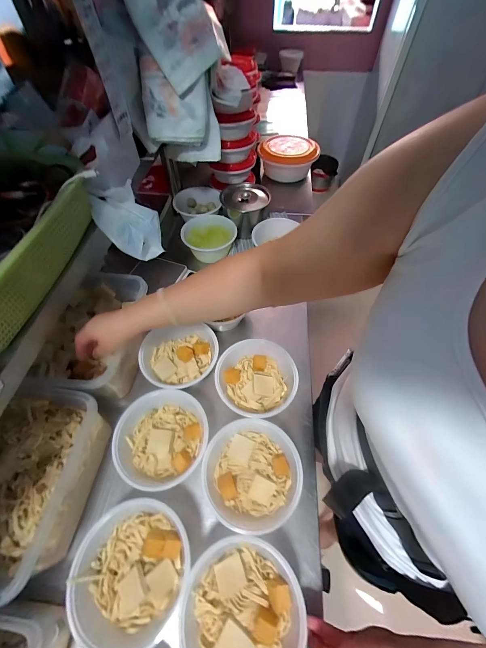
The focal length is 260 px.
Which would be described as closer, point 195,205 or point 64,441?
point 64,441

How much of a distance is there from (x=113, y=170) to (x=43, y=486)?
1.822 ft

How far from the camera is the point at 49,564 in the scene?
40.1 cm

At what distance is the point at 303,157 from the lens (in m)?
1.006

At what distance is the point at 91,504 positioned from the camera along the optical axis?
492 millimetres

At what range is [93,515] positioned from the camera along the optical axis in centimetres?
48.2

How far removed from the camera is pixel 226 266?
38.0 cm

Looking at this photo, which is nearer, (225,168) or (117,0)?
(117,0)

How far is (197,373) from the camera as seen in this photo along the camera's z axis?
563mm

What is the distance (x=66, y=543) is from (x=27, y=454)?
159mm

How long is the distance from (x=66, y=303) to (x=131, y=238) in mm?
218

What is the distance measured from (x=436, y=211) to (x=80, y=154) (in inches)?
19.73

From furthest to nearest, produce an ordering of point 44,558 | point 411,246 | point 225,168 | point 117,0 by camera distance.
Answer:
1. point 225,168
2. point 117,0
3. point 44,558
4. point 411,246

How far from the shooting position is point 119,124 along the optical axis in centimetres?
50.0

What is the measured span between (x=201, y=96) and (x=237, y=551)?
0.898 meters

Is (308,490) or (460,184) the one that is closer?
(460,184)

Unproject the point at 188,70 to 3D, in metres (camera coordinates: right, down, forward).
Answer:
(-0.117, -0.543, 0.563)

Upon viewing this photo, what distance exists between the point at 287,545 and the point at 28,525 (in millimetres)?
398

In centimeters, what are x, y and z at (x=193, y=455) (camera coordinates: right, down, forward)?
(-9.1, 24.3, 48.8)

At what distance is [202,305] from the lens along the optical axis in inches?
16.38

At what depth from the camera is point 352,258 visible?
10.08 inches

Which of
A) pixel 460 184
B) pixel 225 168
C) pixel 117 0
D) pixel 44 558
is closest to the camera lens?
pixel 460 184

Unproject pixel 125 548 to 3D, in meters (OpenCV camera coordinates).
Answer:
(-0.183, 0.348, 0.408)
